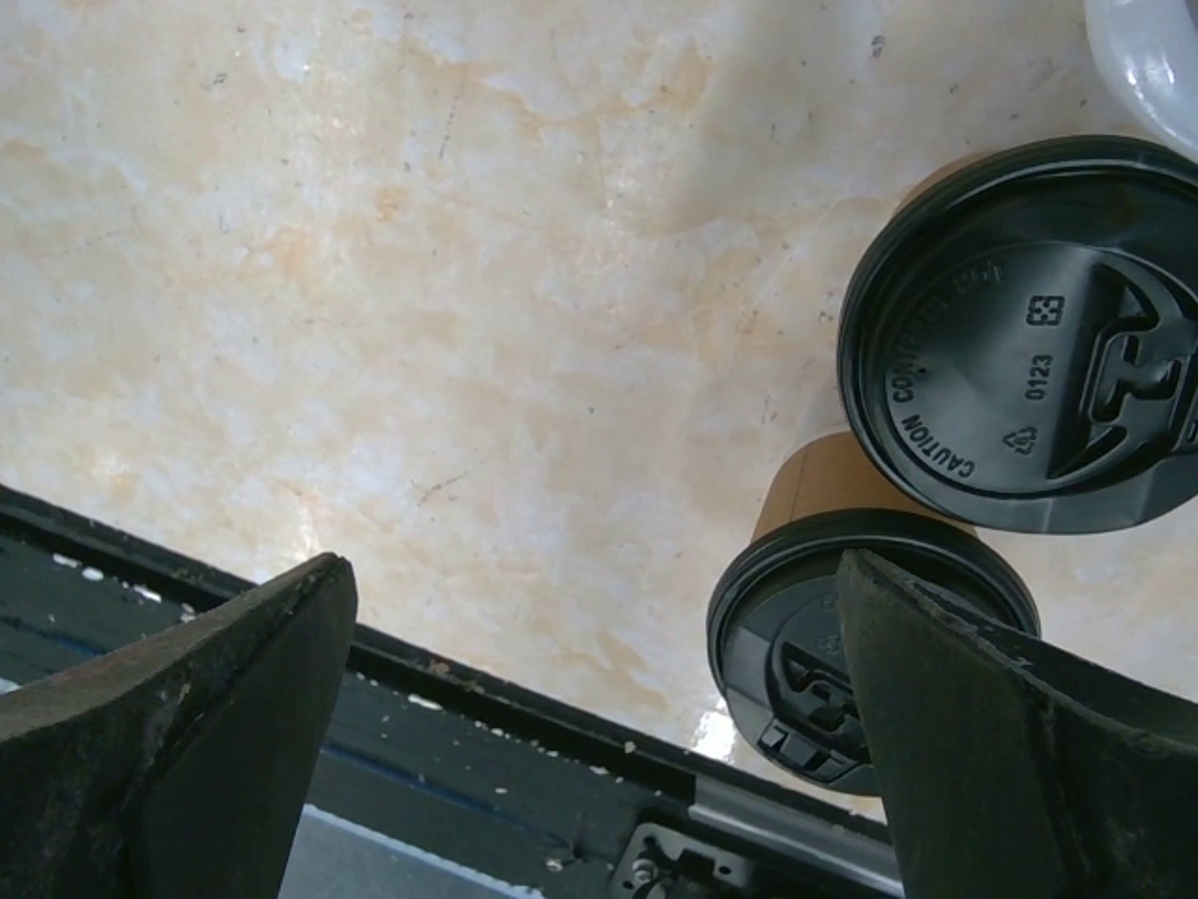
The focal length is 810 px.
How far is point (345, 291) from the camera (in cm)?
31.1
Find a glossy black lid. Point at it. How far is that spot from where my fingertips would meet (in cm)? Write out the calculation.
Where the fingertips would meet: pixel (594, 567), depth ≈ 14.9 cm
Glossy black lid: pixel (1069, 317), depth ≈ 16.2 cm
Ahead = object depth − fingertip depth = 16.2 − 14.9 = 1.3 cm
Right of the fingertips ≈ 9.5 cm
Down from the fingertips ≈ -4.8 cm
Distance = √(ahead² + right² + down²) = √(1.3² + 9.5² + (-4.8)²) = 10.7 cm
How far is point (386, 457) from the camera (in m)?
0.346
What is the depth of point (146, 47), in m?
0.283
